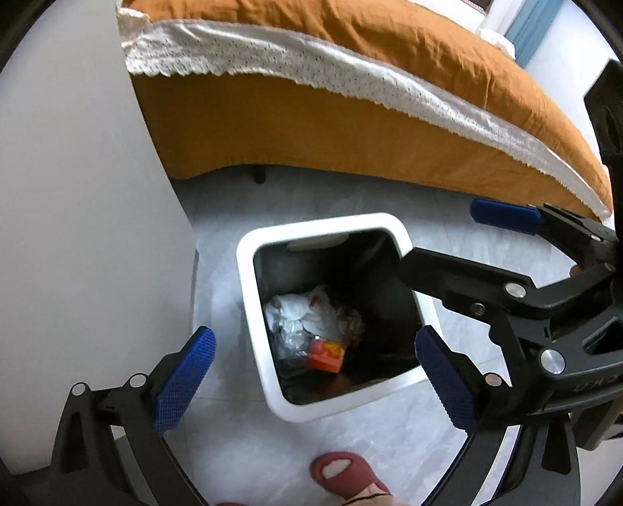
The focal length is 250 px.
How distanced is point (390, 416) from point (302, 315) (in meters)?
0.33

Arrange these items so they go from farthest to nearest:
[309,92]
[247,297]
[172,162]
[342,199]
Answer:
1. [342,199]
2. [172,162]
3. [309,92]
4. [247,297]

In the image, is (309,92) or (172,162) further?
(172,162)

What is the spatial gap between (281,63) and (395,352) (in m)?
0.44

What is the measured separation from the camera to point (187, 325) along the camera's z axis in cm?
38.0

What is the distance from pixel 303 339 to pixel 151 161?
406 millimetres

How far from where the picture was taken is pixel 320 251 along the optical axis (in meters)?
0.32

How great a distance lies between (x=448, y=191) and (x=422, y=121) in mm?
468

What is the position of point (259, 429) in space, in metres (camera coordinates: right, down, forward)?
(-0.112, 0.377, 0.418)

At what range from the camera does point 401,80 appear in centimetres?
27.8

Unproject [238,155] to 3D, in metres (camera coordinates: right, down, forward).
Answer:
(-0.143, -0.193, 0.441)

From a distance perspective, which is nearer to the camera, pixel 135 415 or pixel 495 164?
pixel 135 415

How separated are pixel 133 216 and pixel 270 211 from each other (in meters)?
0.41

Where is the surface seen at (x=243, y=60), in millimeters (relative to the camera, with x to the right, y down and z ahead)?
(-88, -252, 238)

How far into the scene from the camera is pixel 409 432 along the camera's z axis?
0.45m

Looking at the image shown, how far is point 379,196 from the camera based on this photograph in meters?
0.67

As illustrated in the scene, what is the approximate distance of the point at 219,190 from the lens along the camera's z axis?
1.999ft

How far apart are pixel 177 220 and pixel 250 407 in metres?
0.40

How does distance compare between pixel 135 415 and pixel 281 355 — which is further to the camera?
pixel 281 355

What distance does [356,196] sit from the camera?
663 mm

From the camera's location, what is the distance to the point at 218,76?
0.856 feet

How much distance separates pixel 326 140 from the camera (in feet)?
1.40

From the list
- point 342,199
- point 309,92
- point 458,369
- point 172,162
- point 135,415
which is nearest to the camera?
point 135,415
